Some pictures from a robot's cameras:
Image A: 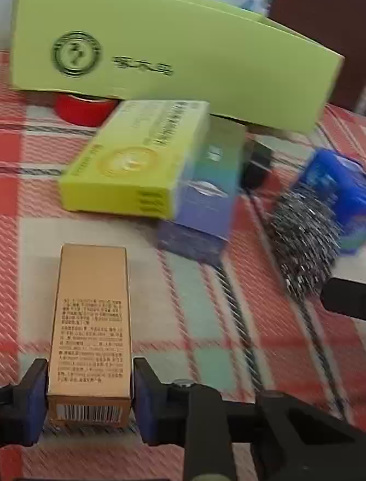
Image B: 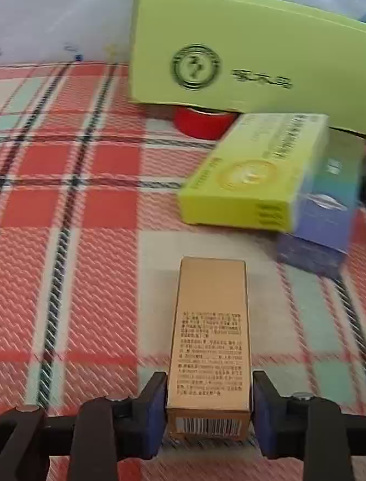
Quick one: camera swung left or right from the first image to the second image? Left.
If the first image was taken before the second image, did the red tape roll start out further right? No.
